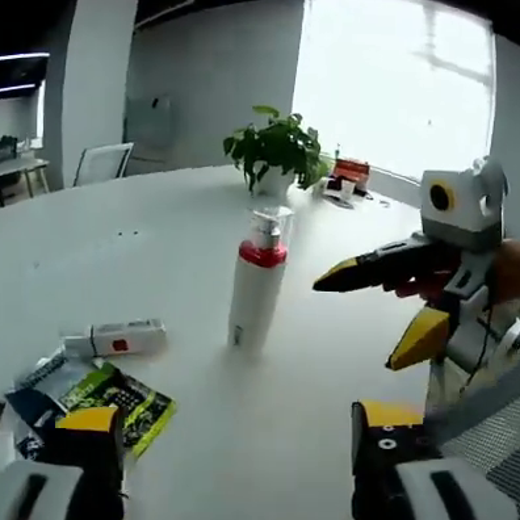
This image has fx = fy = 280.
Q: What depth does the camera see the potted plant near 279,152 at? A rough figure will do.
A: 87 centimetres
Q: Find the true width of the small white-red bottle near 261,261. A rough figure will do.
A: 5 centimetres
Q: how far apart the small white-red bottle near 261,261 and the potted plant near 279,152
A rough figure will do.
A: 76 centimetres
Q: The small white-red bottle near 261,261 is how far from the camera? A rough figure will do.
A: 24 centimetres
